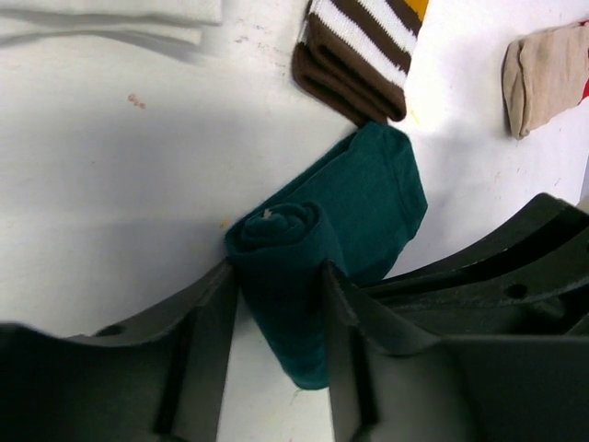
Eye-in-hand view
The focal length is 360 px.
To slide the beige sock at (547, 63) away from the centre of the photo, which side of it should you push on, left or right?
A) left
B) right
A) left
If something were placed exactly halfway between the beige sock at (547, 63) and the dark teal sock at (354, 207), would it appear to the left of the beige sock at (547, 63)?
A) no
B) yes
B) yes
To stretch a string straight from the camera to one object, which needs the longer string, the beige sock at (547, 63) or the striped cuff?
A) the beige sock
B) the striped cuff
A) the beige sock
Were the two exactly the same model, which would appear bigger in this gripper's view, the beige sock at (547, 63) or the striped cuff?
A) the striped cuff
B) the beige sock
A) the striped cuff
